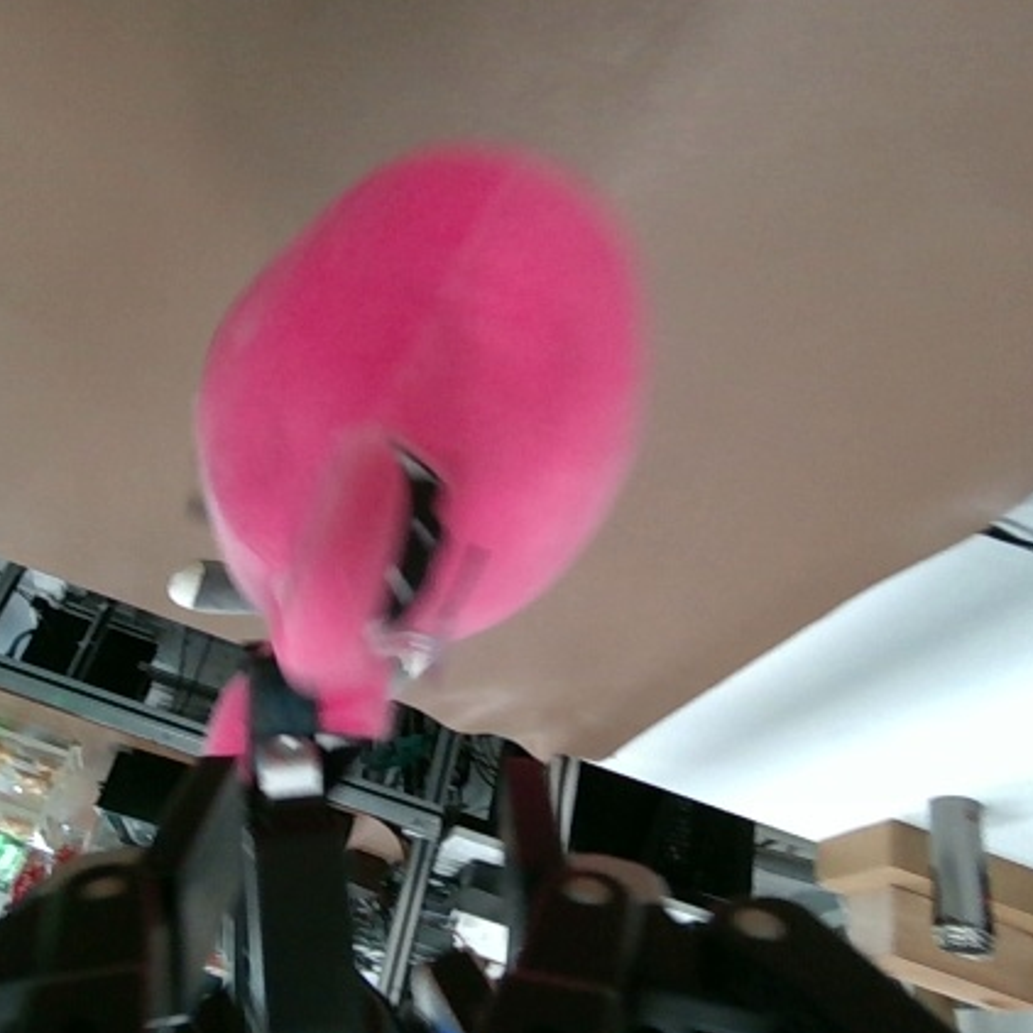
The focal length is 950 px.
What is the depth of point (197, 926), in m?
0.13
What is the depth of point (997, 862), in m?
1.26
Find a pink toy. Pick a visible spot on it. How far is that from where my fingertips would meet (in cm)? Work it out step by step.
Where the fingertips would meet: pixel (368, 851), depth ≈ 16.4 cm
Pink toy: pixel (429, 370), depth ≈ 28.5 cm
Forward = object depth − fingertip depth = 28.5 − 16.4 = 12.1 cm
Right of the fingertips ≈ 1.1 cm
Down from the fingertips ≈ -9.9 cm
Total distance = √(forward² + right² + down²) = √(12.1² + 1.1² + (-9.9)²) = 15.7 cm
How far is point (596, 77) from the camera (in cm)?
52.0
